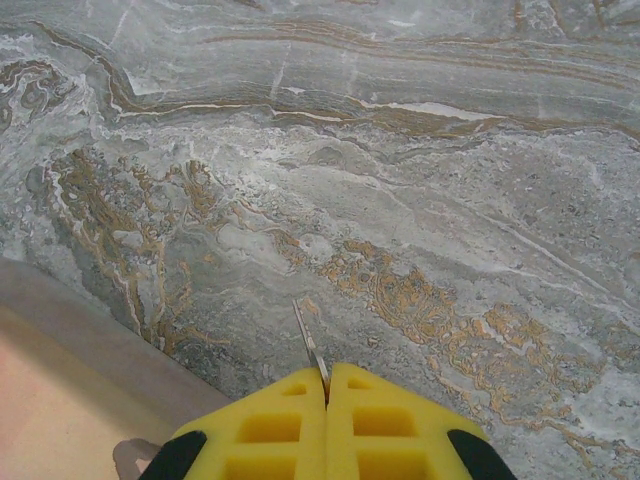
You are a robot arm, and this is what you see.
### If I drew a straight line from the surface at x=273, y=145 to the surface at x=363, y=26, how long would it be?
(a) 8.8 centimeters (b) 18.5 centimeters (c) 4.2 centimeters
(a) 8.8 centimeters

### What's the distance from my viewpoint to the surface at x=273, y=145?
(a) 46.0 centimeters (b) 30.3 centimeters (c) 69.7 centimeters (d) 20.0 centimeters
(d) 20.0 centimeters

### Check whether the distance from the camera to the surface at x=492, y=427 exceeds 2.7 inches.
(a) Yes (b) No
(a) Yes

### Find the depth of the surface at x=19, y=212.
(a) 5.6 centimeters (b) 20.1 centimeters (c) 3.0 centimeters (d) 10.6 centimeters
(b) 20.1 centimeters

